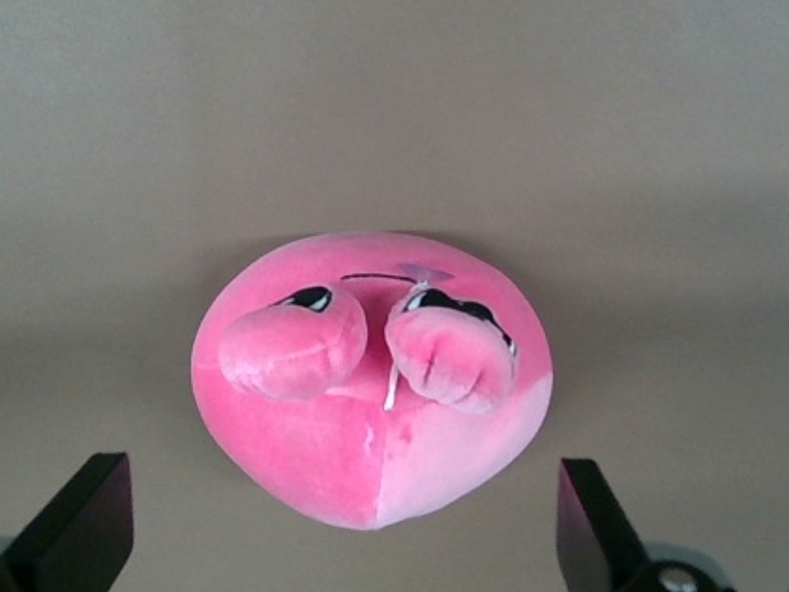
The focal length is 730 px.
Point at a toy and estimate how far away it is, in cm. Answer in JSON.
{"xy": [372, 373], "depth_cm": 30.1}
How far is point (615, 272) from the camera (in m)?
0.45
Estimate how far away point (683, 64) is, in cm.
42.6
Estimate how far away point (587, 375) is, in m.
0.46
